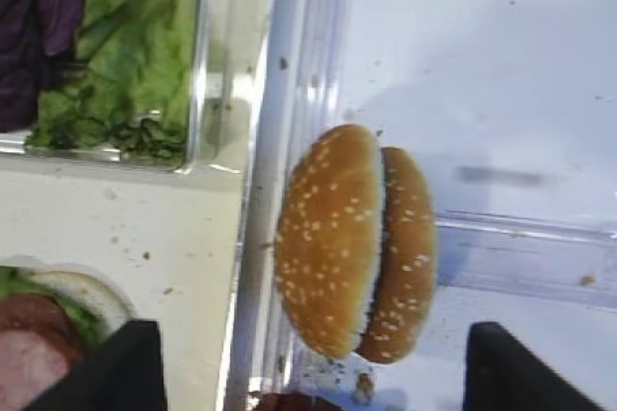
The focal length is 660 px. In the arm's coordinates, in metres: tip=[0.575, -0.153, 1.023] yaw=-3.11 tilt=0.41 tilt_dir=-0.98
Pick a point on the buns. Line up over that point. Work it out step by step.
Buns: at (356, 240)
Spot straight below the gripper: (389, 270)
Offset right in the image ≈ -0.010 m
Offset up in the image ≈ 0.011 m
Image right, in the arm's axes = (cos(yaw), sin(yaw)) = (cos(-3.11), sin(-3.11)) = (-1.000, -0.032)
Image up, in the arm's axes = (-sin(yaw), cos(yaw)) = (0.032, -1.000)
Move = offset right × image right + offset up × image up = -0.010 × (-1.000, -0.032) + 0.011 × (0.032, -1.000) = (0.010, -0.011) m
Goal = tip + move = (0.575, -0.153) + (0.010, -0.011) = (0.585, -0.164) m
Distance to move = √(0.010² + (-0.011)²) = 0.015 m
Lined up already (within 0.02 m)? 0.015 < 0.02, so yes
